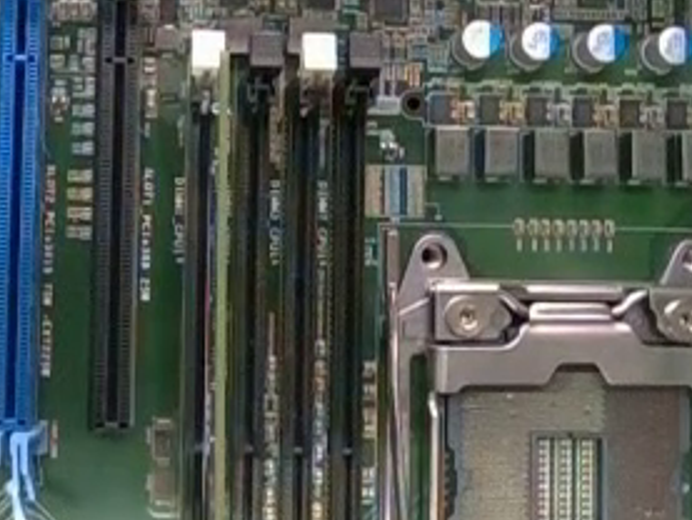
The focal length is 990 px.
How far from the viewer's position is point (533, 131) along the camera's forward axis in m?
0.22

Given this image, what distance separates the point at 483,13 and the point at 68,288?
0.353 ft

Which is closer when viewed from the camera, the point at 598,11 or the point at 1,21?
the point at 1,21

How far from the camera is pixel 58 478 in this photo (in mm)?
202

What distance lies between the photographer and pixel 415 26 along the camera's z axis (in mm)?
217

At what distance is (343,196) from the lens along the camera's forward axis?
0.695 feet

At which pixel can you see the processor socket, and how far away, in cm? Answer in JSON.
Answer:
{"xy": [573, 473], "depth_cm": 22.0}

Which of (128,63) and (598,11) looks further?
(598,11)

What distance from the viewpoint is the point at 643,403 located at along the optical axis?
223 mm

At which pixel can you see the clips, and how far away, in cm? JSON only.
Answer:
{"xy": [208, 48], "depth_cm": 19.0}

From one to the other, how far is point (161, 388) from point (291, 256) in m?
0.04

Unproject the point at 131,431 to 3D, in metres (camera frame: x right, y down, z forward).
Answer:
(-0.045, 0.036, 0.205)

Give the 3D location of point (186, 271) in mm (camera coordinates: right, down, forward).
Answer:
(-34, 2, 207)

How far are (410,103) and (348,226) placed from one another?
0.03m

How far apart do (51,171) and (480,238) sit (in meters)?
0.09

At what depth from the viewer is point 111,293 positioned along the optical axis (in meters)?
0.20

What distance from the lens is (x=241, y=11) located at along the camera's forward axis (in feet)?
0.69

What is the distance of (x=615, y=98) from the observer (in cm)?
22.5
